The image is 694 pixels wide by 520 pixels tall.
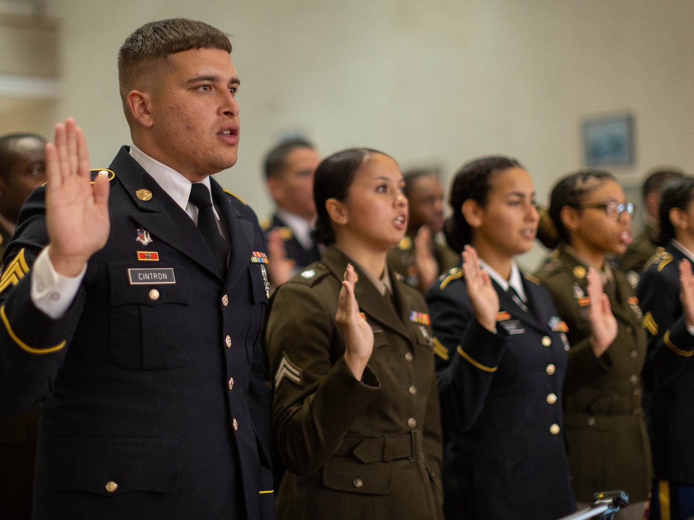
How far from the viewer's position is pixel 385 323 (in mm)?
2041

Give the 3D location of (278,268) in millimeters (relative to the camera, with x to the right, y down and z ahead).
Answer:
(-283, 35, 3173)

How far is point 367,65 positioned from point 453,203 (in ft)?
16.4

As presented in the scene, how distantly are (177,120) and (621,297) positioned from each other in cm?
201

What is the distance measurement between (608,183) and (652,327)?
0.60 meters

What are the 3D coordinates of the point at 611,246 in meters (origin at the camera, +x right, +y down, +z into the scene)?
(1.01, -0.05, 2.95)

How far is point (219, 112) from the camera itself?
1.54 meters

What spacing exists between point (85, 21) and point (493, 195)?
8.52 meters

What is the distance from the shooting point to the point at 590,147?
18.9ft

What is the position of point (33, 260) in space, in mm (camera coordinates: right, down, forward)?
(-528, 0, 1279)

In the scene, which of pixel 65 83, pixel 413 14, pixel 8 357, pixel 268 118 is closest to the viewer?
pixel 8 357

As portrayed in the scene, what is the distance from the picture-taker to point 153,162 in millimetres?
1541

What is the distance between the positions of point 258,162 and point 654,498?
618 centimetres

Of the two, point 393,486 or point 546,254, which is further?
point 546,254

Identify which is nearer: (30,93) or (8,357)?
(8,357)

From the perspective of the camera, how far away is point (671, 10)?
531 centimetres

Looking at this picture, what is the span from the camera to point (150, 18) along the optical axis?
29.0 feet

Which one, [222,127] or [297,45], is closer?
[222,127]

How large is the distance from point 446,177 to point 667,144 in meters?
1.97

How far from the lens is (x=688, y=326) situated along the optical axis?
112 inches

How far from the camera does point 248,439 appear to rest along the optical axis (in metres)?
1.52

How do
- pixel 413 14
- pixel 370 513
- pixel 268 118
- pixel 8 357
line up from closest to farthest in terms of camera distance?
pixel 8 357 < pixel 370 513 < pixel 413 14 < pixel 268 118

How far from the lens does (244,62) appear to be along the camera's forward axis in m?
8.54
